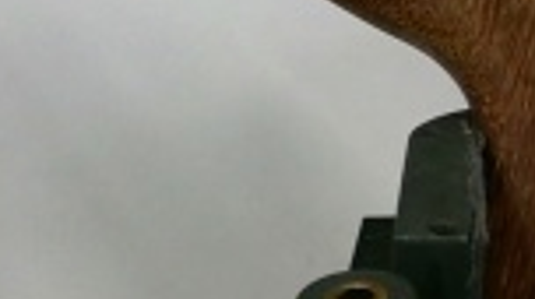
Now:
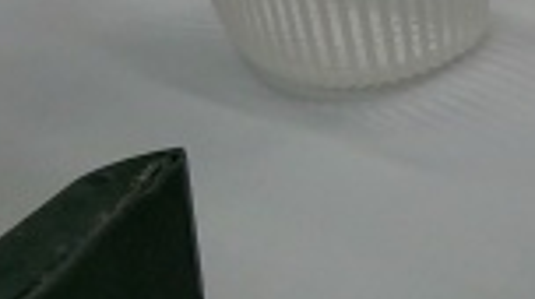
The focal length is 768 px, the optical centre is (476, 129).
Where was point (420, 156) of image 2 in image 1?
out of view
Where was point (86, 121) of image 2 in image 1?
hidden
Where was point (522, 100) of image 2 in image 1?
out of view
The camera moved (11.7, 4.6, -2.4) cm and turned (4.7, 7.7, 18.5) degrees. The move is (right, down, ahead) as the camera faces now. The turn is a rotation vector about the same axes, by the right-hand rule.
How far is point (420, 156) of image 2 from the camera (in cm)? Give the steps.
Same point in image 1: out of view, so can't triangulate
Estimated depth ≈ 26.5 cm
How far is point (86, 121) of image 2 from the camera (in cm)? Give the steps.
Same point in image 1: hidden, so can't triangulate
Estimated depth ≈ 30.4 cm
